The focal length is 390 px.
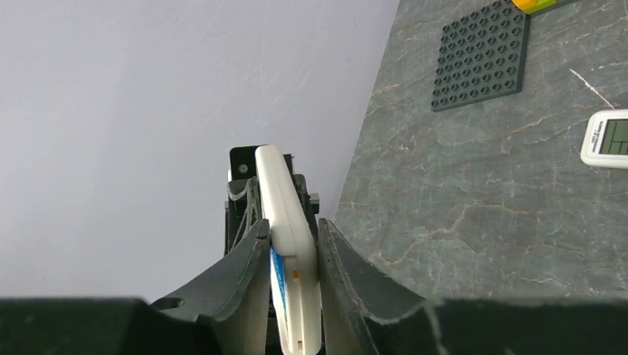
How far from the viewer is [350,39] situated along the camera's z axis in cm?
72.7

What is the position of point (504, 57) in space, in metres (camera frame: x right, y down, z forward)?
(0.223, -0.141, 0.467)

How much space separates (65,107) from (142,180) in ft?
0.500

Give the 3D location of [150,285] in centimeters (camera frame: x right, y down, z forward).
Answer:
(-28.0, 18.6, 65.4)

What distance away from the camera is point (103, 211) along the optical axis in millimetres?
603

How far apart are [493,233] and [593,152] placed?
0.129 m

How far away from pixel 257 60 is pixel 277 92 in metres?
0.063

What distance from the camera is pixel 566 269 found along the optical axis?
1.186 ft

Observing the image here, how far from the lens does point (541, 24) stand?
0.443 metres

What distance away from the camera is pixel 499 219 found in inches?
16.99

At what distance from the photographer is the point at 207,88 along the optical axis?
0.638 meters

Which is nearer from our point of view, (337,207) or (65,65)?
(65,65)

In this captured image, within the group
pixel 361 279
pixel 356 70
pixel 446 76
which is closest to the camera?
pixel 361 279

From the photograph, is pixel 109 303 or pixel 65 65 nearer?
pixel 109 303

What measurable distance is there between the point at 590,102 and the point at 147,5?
582 mm

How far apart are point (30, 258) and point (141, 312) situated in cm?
68.9

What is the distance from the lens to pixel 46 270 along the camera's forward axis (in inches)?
22.93

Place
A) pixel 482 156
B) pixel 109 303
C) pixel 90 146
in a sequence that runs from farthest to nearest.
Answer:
1. pixel 90 146
2. pixel 482 156
3. pixel 109 303

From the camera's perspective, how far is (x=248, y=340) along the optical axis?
0.244ft

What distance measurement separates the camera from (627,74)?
35.8cm

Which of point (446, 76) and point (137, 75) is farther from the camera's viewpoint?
point (137, 75)

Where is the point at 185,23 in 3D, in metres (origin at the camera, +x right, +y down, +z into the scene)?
(-0.202, -0.241, 0.605)

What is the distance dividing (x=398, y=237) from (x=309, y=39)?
379mm
